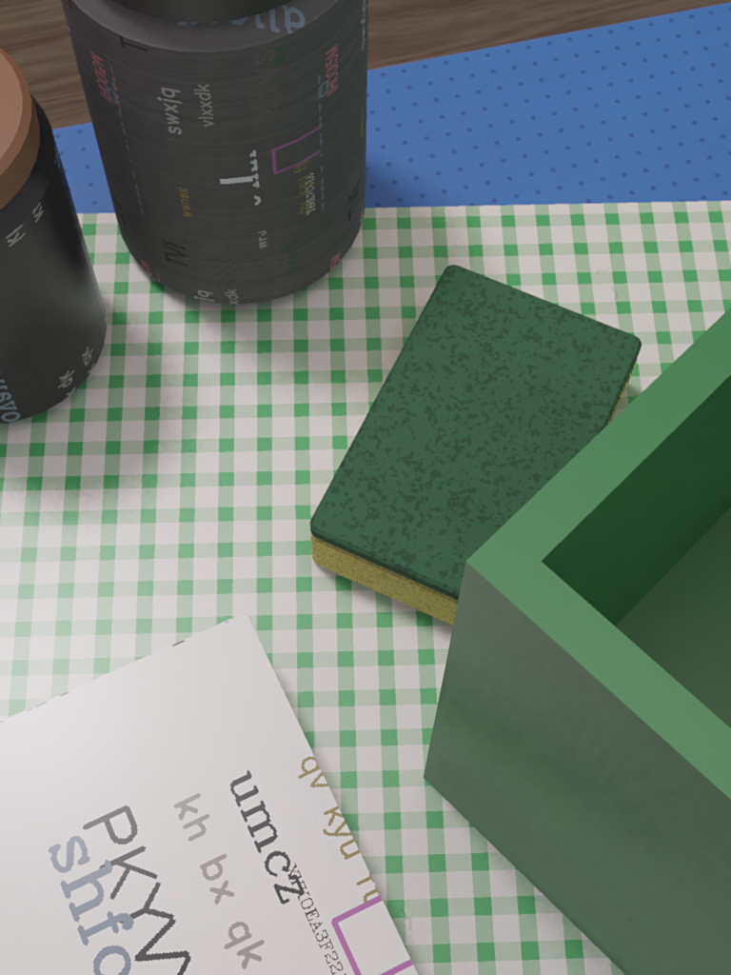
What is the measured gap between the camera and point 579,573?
303mm

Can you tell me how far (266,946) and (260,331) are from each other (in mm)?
208

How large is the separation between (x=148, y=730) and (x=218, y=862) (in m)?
0.041

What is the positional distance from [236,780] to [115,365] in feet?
0.524

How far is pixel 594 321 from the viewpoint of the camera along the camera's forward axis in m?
0.445

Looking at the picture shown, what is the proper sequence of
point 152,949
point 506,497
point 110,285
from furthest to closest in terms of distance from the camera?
point 110,285, point 506,497, point 152,949

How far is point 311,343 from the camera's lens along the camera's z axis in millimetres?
474

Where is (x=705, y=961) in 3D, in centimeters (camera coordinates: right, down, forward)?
(7.8, 10.8, 31.9)

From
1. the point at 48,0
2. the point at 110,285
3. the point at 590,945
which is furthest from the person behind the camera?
the point at 48,0

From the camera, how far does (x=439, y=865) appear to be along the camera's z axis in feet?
1.315

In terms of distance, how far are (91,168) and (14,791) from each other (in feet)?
0.779

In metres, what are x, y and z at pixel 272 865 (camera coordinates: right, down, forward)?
(-0.025, 0.100, 0.368)

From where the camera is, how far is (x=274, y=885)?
0.366m

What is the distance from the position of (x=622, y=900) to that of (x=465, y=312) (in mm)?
193

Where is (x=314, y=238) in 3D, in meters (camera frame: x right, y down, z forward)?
(-0.017, -0.081, 0.455)

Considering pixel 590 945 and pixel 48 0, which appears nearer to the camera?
pixel 590 945

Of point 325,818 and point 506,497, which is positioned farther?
point 506,497

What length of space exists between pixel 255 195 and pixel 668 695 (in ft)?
0.759

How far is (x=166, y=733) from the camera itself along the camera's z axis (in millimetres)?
383

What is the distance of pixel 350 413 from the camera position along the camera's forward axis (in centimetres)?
46.3

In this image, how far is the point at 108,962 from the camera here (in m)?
0.358

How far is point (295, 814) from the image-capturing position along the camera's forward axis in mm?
374

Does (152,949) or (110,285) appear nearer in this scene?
(152,949)
